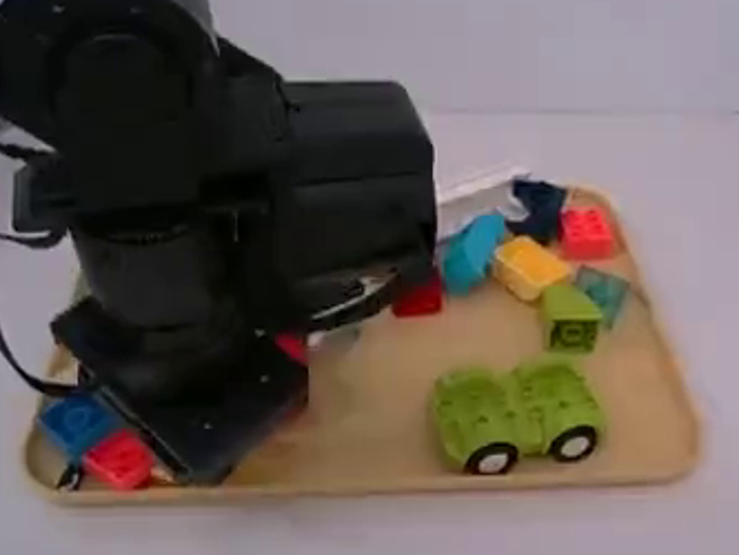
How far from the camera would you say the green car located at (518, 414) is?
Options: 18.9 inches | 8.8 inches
18.9 inches
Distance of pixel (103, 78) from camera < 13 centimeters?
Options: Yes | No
No
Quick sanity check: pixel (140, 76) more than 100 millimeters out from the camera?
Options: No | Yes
Yes
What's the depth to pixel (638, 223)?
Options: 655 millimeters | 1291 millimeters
655 millimeters
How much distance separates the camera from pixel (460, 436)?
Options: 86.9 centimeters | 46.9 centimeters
46.9 centimeters
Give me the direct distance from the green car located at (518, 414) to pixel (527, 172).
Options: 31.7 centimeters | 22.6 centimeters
22.6 centimeters
